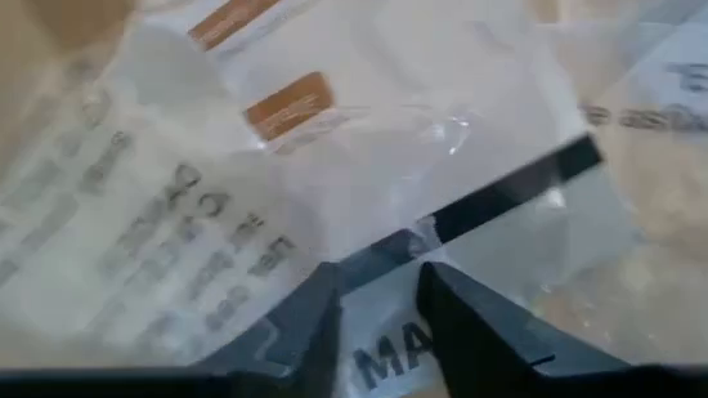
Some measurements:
the point at (451, 115) z distance from camera ... 10.0 cm.
the point at (440, 237) z distance from camera ... 9.8 cm.
lens-to-point at (644, 195) distance ... 9.6 cm.
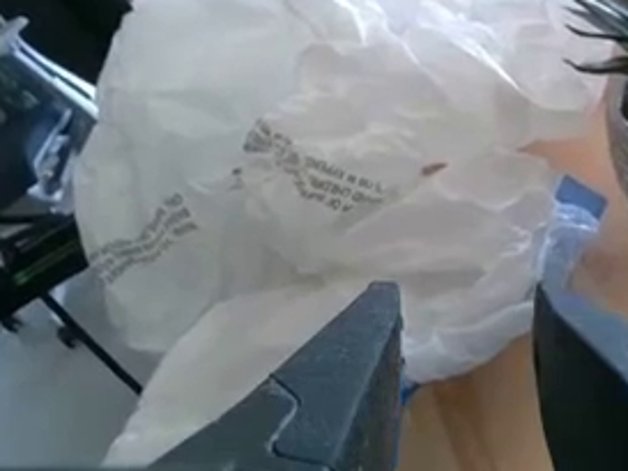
the point at (5, 136) z distance from camera ... 216.7 cm.
the point at (272, 214) z distance from camera ... 35.5 cm.
lens-to-point at (221, 357) distance ... 36.5 cm.
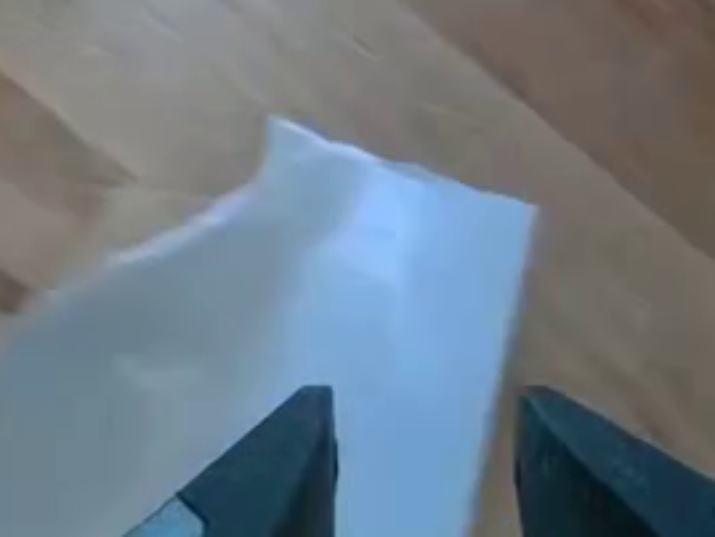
the point at (14, 86) z distance from camera ... 12.4 cm.
the point at (610, 160) z distance from camera ... 12.9 cm.
lens-to-point at (272, 280) distance ... 12.8 cm.
